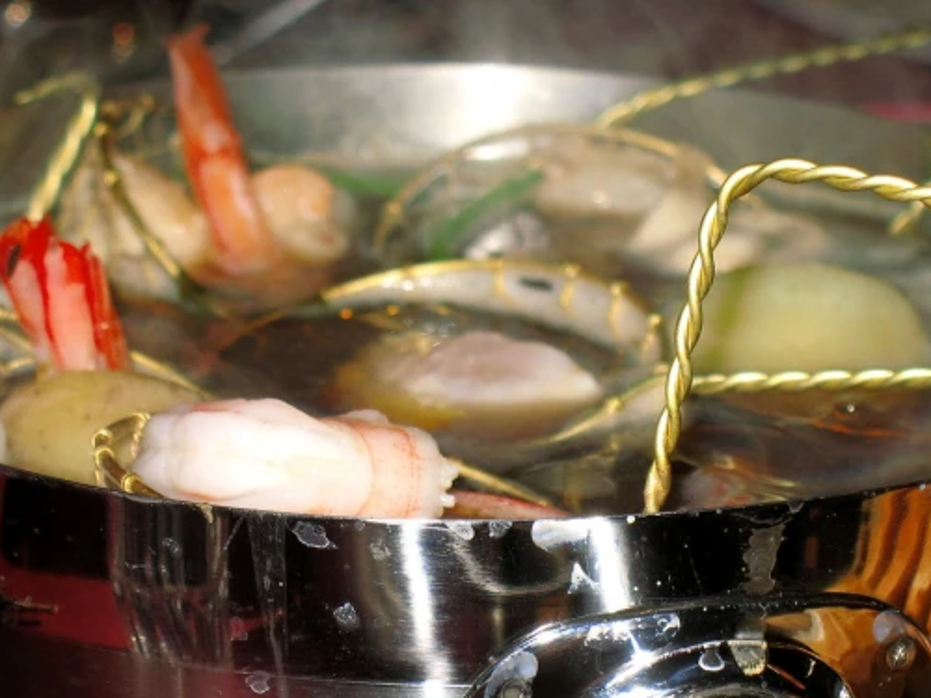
[INFO] the pale green vegetable @ (809, 322) compared to the peeled shrimp @ (293, 460), nearer: The peeled shrimp
[INFO] Euclidean distance the peeled shrimp @ (293, 460) to the pale green vegetable @ (809, 322): 12.1 centimetres
